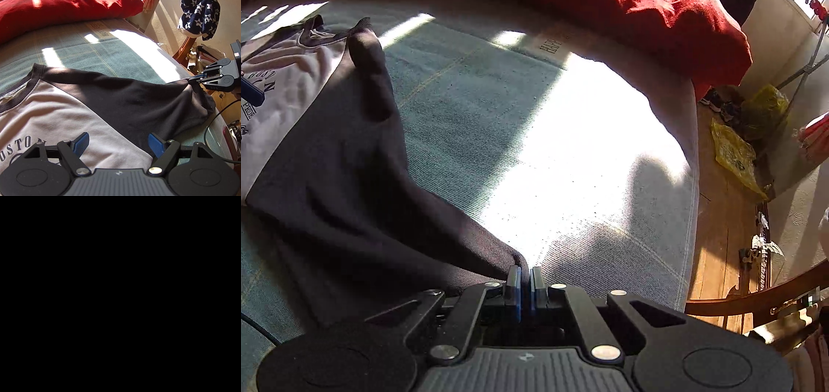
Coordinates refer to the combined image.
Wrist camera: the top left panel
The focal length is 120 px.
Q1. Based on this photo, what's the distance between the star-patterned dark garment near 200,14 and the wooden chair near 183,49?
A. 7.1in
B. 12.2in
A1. B

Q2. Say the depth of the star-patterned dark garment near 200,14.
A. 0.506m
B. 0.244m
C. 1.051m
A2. A

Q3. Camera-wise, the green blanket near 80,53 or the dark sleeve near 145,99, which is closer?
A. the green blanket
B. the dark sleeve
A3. B

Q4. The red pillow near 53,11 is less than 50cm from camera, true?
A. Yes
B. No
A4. A

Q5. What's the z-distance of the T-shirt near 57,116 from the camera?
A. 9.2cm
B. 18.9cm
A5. B

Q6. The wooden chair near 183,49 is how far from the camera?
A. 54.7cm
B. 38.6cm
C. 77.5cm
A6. C

